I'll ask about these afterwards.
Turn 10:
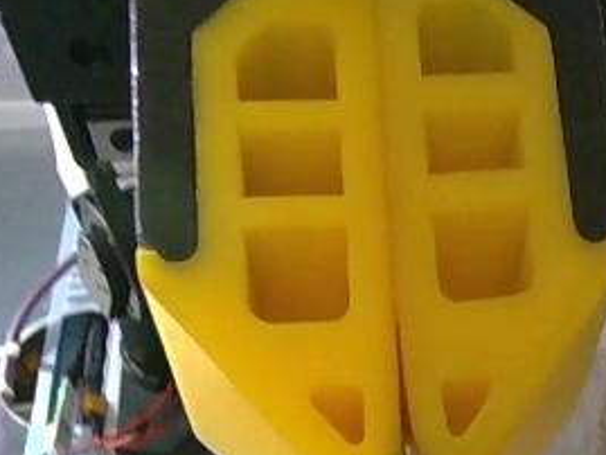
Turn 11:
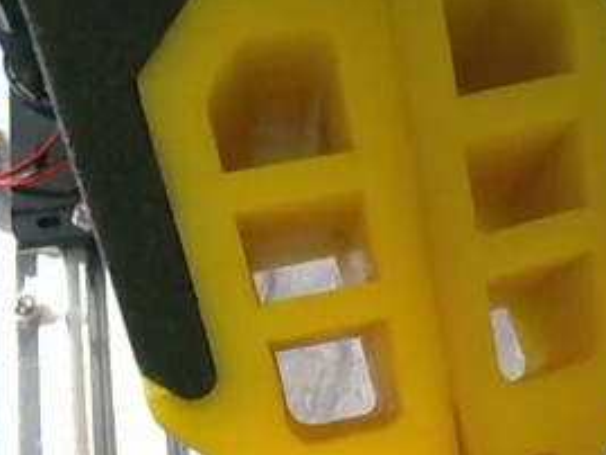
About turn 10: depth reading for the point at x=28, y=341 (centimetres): 57
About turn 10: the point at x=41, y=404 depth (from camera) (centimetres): 53
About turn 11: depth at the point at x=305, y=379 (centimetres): 40
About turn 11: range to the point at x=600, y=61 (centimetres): 7
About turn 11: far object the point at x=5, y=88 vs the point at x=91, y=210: point at x=5, y=88
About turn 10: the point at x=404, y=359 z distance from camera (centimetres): 9
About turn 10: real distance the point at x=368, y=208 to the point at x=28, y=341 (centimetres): 51
